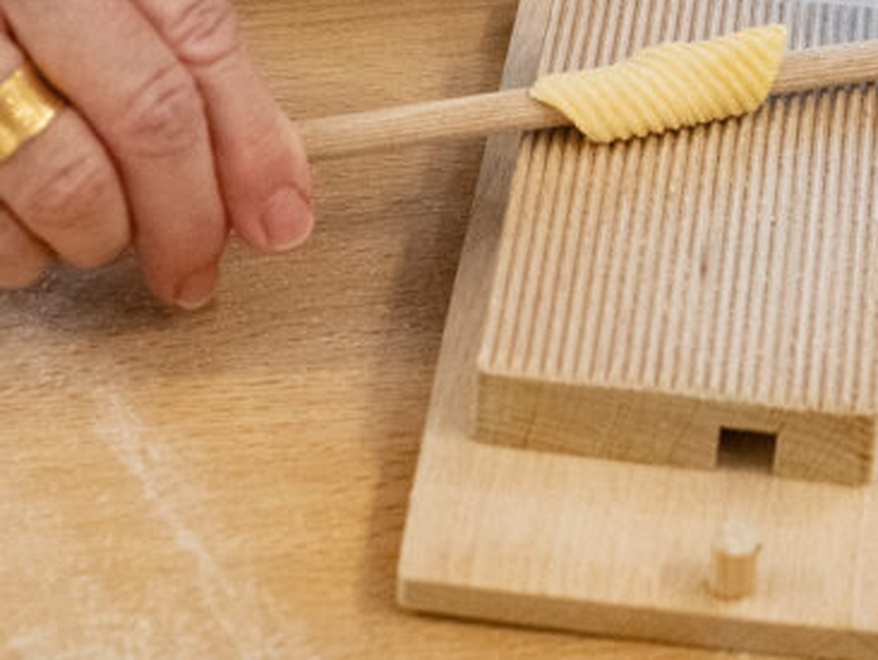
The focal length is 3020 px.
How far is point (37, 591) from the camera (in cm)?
55.7
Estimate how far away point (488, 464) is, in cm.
56.8
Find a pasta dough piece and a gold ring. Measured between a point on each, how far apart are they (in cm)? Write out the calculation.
Pasta dough piece: at (668, 85), depth ≈ 60.0 cm
Gold ring: at (5, 118), depth ≈ 56.4 cm
Offset across the image ≈ 12.4 cm
Depth offset = 60.0 - 56.4 = 3.6 cm
Distance = √(offset across the image² + depth offset²) = √(12.4² + 3.6²) = 12.9 cm
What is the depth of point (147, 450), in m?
0.582
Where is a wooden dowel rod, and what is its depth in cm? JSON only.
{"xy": [548, 116], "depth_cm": 60.1}
